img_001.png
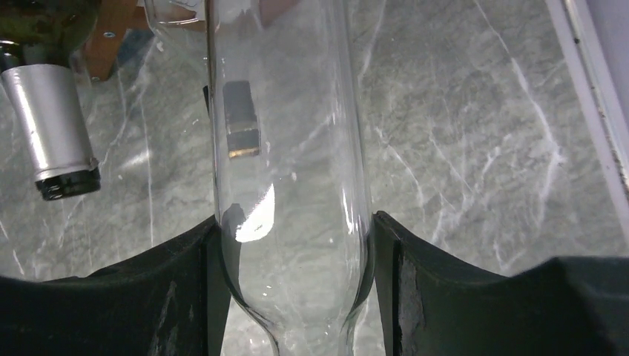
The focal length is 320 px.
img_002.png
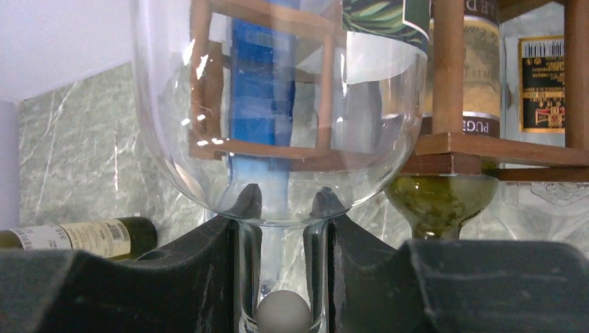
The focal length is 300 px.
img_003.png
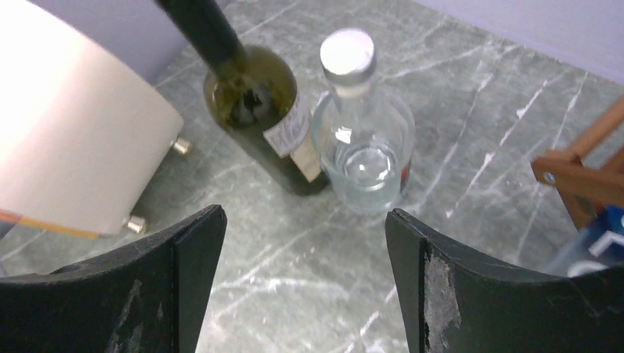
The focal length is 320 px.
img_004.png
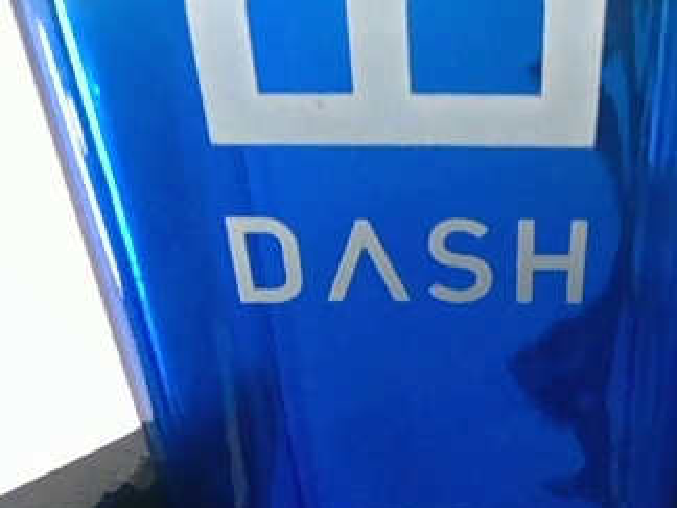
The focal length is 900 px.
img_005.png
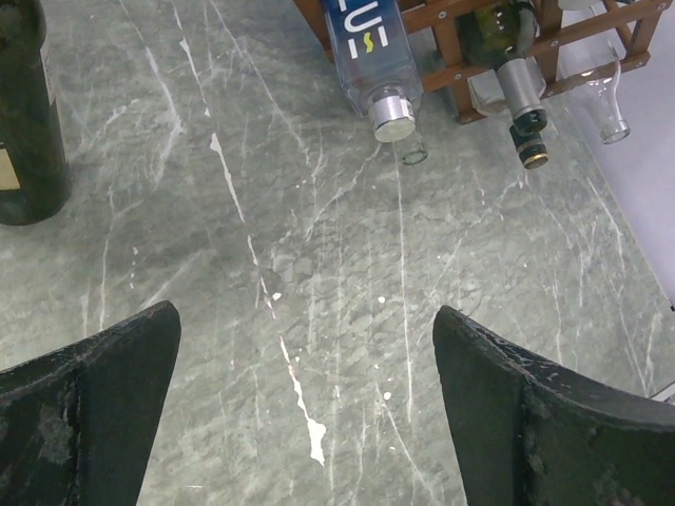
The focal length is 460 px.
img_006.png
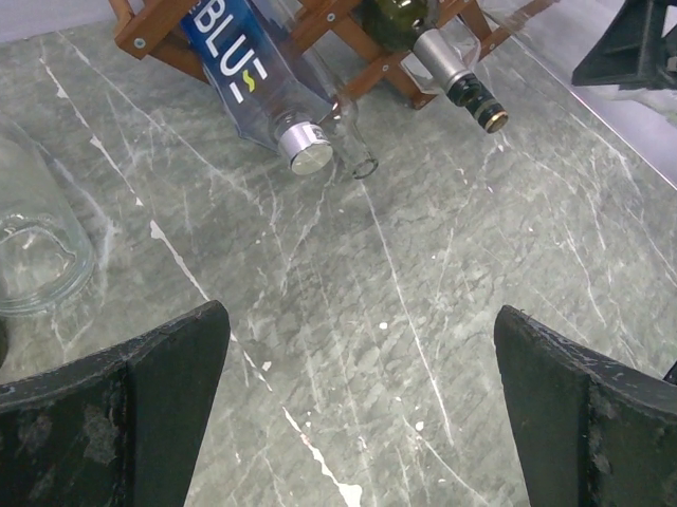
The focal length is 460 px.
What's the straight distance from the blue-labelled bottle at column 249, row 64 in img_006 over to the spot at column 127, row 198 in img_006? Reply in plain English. Straight-line distance, the blue-labelled bottle at column 249, row 64 in img_006 to the spot at column 127, row 198 in img_006: 7.8 inches.
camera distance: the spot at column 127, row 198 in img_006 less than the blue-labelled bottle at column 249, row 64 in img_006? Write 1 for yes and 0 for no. 0
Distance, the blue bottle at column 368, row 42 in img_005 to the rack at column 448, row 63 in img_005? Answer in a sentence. The distance separating the blue bottle at column 368, row 42 in img_005 and the rack at column 448, row 63 in img_005 is roughly 7.2 inches.
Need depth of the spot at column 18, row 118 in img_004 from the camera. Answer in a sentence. The range from the camera to the spot at column 18, row 118 in img_004 is 24.2 inches.
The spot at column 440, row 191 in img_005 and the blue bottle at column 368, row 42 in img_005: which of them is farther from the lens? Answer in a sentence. Comparing the blue bottle at column 368, row 42 in img_005 and the spot at column 440, row 191 in img_005, the more distant object is the spot at column 440, row 191 in img_005.
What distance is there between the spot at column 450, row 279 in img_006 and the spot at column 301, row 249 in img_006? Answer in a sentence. Taking depth into account, the spot at column 450, row 279 in img_006 and the spot at column 301, row 249 in img_006 are 6.2 inches apart.
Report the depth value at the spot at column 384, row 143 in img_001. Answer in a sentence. The estimated depth of the spot at column 384, row 143 in img_001 from the camera is 11.8 inches.
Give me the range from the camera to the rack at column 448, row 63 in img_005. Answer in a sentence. The camera is separated from the rack at column 448, row 63 in img_005 by 19.9 inches.
